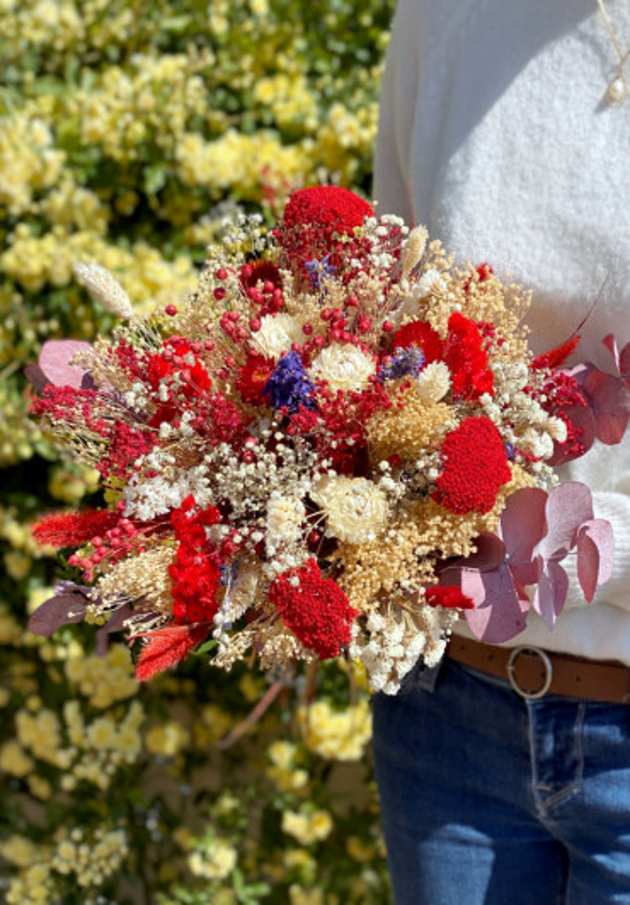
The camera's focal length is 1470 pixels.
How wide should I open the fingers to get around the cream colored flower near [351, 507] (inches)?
Roughly 2.2 in
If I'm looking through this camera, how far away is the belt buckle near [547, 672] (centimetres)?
Roughly 120.6 cm
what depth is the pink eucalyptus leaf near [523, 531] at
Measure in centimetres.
Roughly 106.0 cm
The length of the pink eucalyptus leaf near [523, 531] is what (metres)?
Roughly 0.069 m
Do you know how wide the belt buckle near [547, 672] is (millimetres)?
Roughly 44 mm
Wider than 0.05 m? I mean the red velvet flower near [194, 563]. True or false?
False
